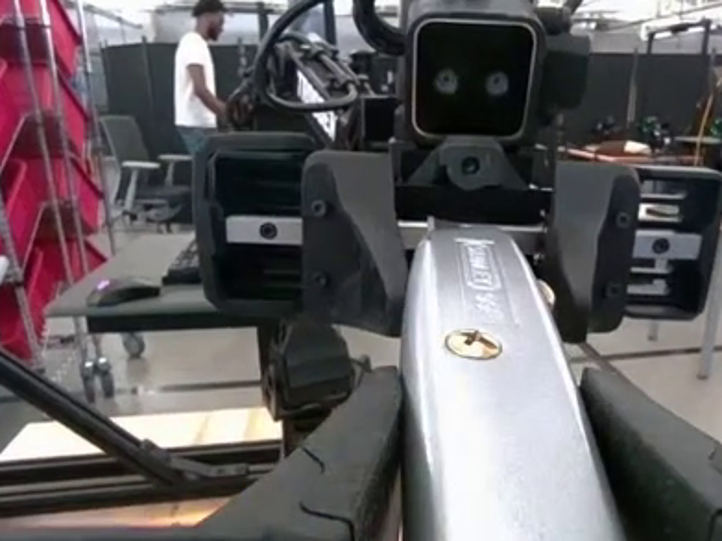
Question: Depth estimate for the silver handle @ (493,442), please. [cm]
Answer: 8.2 cm

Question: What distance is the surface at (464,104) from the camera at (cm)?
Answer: 22.1 cm

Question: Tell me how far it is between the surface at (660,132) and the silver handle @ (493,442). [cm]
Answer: 450.8 cm

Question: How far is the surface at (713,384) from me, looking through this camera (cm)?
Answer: 254.9 cm

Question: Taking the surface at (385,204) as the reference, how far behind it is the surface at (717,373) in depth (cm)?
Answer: 245.7 cm

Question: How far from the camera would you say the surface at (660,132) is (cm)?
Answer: 397.5 cm

